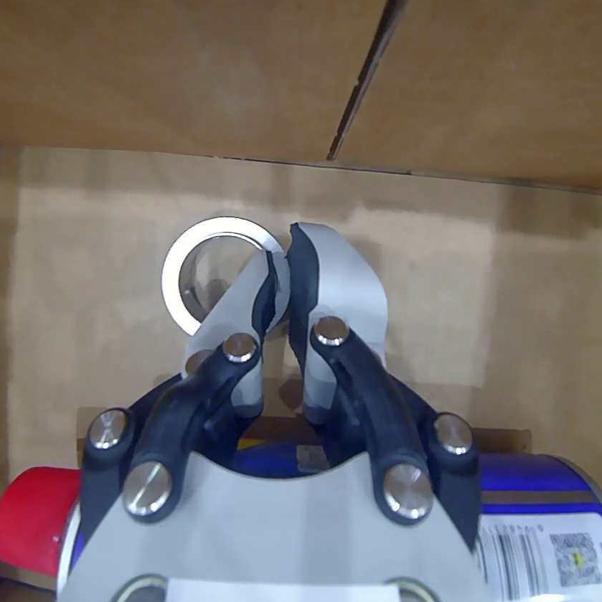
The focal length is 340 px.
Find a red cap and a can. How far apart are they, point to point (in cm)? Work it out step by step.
Red cap: pixel (26, 519), depth ~ 10.2 cm
Can: pixel (562, 534), depth ~ 8.3 cm
Offset across the image ~ 16.0 cm
Depth offset = 10.2 - 8.3 = 1.9 cm
Distance = sqrt(offset across the image**2 + depth offset**2) = sqrt(16.0**2 + 1.9**2) = 16.1 cm
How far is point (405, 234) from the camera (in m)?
0.135
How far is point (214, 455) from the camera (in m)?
0.076
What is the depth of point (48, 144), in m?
0.134
